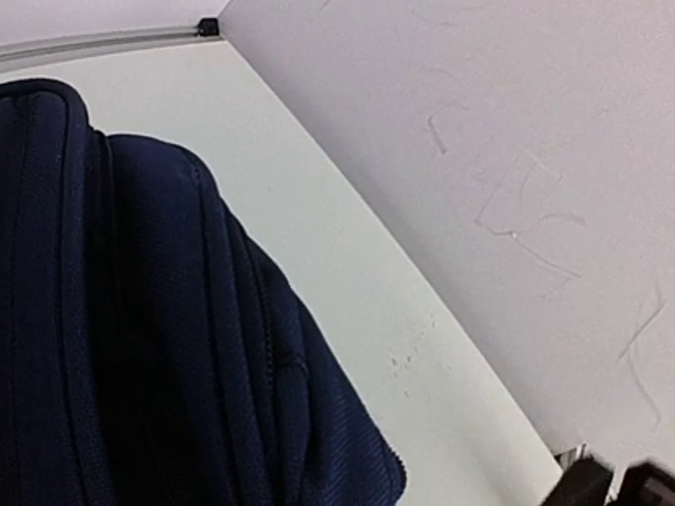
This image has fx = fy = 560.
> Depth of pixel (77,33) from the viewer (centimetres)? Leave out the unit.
49.7
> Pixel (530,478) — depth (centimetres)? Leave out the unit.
59.7
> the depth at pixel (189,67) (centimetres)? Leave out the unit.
57.1
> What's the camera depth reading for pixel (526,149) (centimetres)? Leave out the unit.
59.7
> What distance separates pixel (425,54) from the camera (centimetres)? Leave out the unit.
60.7
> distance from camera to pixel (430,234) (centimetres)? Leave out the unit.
67.8
